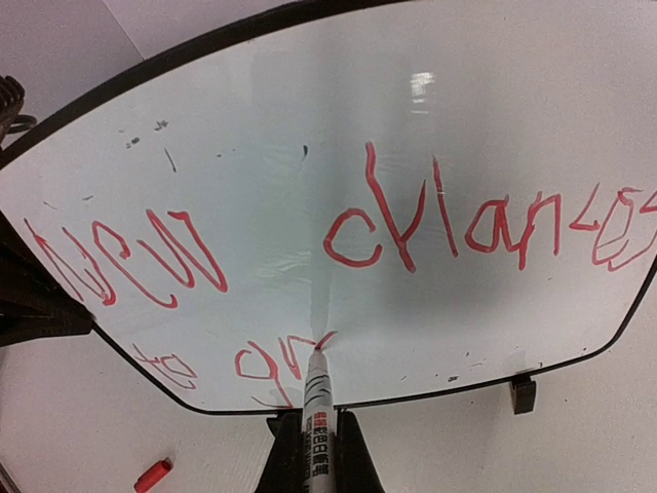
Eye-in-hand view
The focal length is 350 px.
Find the distance between the point at x=239, y=381 and the camera. Give it in millimetres. Just the number.
191
Guess how far the point at x=582, y=24 is from the lens. Give it in millimetres. Just the number.
63
In terms of distance to the camera, which is greater: the point at x=316, y=177 or the point at x=184, y=40?
point at x=184, y=40
